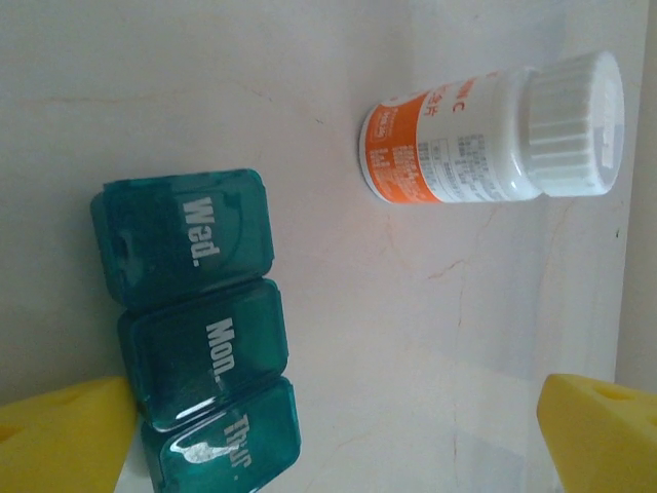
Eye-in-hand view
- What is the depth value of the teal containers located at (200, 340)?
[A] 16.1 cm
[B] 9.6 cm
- B
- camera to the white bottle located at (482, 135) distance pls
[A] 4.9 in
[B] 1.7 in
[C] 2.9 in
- A
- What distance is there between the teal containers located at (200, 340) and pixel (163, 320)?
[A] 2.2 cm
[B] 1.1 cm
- B
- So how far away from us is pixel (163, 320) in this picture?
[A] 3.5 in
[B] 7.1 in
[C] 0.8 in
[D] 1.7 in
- A
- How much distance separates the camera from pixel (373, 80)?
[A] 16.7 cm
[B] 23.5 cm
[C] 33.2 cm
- A
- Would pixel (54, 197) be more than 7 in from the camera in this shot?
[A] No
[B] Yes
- A
